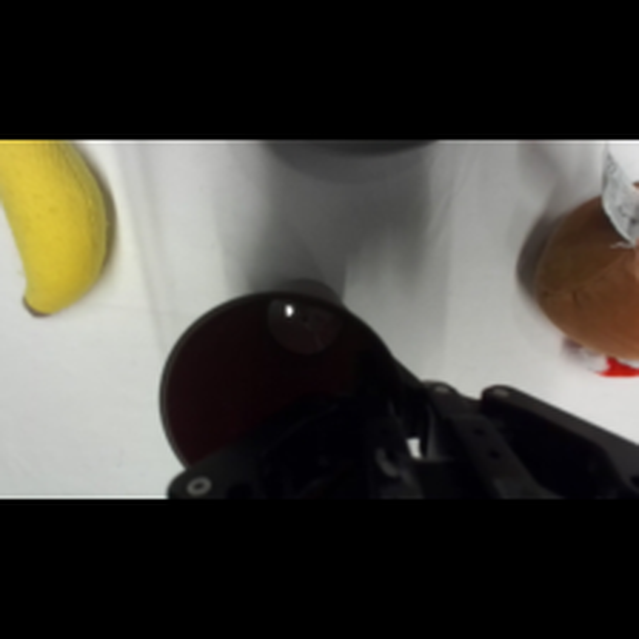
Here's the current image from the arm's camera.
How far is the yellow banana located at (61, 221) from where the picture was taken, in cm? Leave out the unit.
20.7

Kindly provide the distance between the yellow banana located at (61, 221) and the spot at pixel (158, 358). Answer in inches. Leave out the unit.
4.6

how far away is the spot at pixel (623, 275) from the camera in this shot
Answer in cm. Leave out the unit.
19.1

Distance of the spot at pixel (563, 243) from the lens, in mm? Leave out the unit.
217

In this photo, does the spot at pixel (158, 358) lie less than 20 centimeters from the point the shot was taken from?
no

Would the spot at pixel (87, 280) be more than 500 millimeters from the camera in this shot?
no

